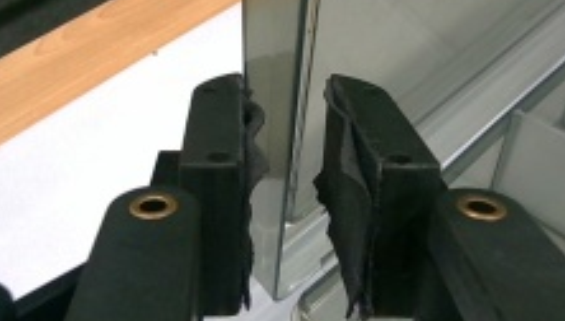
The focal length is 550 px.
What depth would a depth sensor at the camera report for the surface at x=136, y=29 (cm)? Around 34.1cm.
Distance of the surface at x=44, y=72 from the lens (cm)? Its depth is about 31.7cm.
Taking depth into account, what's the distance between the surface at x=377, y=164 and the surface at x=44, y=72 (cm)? ~28.6cm
